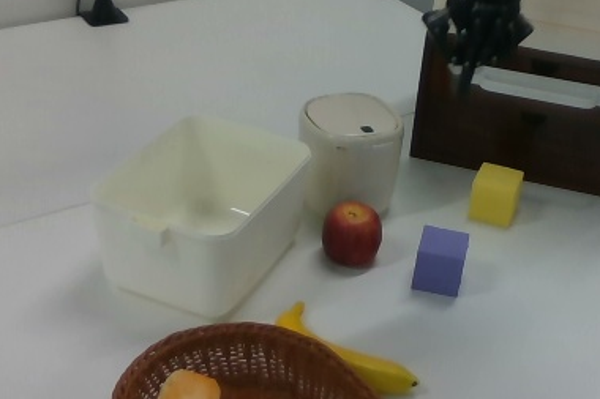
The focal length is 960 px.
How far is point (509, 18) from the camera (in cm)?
103.0
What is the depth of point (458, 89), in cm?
107.7
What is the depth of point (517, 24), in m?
1.048
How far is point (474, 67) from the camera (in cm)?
106.4
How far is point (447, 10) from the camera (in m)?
1.009
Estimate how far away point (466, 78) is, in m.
1.072
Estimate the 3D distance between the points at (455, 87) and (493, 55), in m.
0.055
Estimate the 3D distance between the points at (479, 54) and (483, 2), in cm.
8.1
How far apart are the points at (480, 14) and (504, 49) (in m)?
0.059
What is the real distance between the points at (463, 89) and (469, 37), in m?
0.075
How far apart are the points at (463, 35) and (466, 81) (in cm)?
6.2
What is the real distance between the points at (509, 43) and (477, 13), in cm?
6.3
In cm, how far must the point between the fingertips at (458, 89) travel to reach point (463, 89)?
1.1
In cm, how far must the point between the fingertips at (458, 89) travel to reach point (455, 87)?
1.3
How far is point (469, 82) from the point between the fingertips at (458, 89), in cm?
2.0
